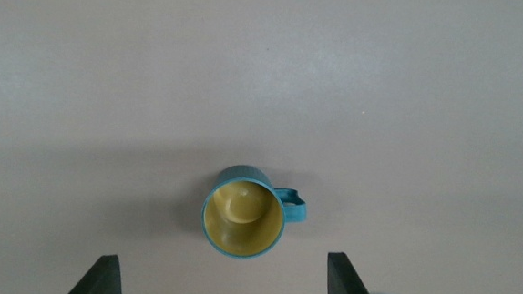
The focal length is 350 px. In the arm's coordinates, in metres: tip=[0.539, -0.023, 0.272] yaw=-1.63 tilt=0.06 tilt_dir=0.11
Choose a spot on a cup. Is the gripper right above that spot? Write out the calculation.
Cup: at (242, 222)
Going straight down, the gripper lands at: (236, 180)
Error right in the picture ≈ 0.005 m
Error up in the picture ≈ -0.061 m
Picture right, in the arm's axes = (cos(yaw), sin(yaw)) = (cos(-1.63), sin(-1.63)) = (-0.059, -0.998)
Picture up, in the arm's axes = (-sin(yaw), cos(yaw)) = (0.998, -0.059)
Move = error right × picture right + error up × picture up = 0.005 × (-0.059, -0.998) + (-0.061) × (0.998, -0.059) = (-0.061, -0.001) m
New position = tip + move = (0.539, -0.023) + (-0.061, -0.001) = (0.478, -0.024) m
Length of the move = √((-0.061)² + (-0.001)²) = 0.061 m
Lined up (within 0.02 m)? 0.061 ≥ 0.02, so no
